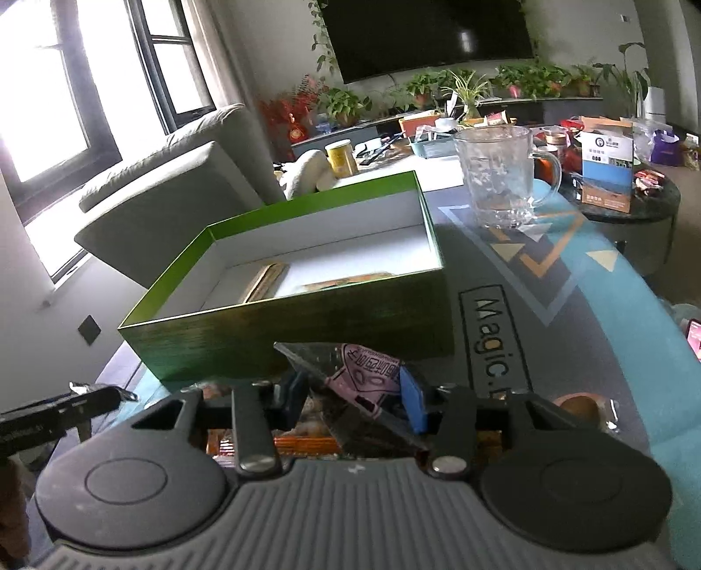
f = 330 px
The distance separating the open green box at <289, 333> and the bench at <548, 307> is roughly 192 millimeters.
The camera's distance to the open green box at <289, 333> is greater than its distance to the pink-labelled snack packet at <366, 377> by 87 millimeters.
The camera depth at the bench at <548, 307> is 218 millimeters.
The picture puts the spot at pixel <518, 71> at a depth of 1909 millimeters.
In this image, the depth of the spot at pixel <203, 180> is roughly 597 millimeters.
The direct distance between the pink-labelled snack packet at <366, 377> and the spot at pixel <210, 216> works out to 700 millimeters.
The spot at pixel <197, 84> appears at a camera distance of 1917 millimeters.
